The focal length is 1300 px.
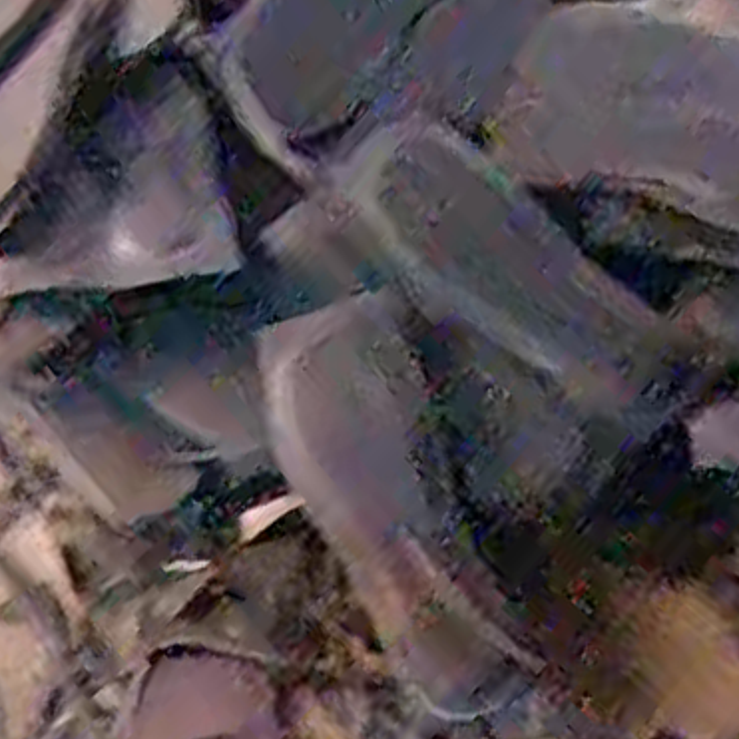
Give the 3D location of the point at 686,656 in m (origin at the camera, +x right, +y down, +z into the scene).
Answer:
(0.169, 0.154, 0.729)

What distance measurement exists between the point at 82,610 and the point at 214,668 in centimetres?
8.3

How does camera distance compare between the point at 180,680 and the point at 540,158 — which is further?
the point at 540,158

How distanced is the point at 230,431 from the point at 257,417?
19 millimetres

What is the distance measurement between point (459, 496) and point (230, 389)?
15.1cm

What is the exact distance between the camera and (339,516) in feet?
2.471

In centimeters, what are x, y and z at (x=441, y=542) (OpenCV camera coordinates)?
(3.9, 9.7, 74.1)

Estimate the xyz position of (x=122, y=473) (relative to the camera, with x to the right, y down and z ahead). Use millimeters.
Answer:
(-148, 62, 771)

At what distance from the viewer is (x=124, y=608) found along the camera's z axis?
727 millimetres

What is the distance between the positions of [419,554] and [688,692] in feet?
0.517

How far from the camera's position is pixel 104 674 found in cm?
70.4

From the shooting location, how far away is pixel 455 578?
73.4 centimetres

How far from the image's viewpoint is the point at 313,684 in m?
0.710

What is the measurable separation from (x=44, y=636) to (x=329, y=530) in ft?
0.559

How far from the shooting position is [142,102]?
85.7cm

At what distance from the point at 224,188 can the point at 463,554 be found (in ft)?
0.897

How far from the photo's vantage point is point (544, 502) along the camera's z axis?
75.4 cm

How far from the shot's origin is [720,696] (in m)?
0.720

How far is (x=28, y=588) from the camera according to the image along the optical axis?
28.74 inches

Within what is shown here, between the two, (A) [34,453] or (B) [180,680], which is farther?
(A) [34,453]
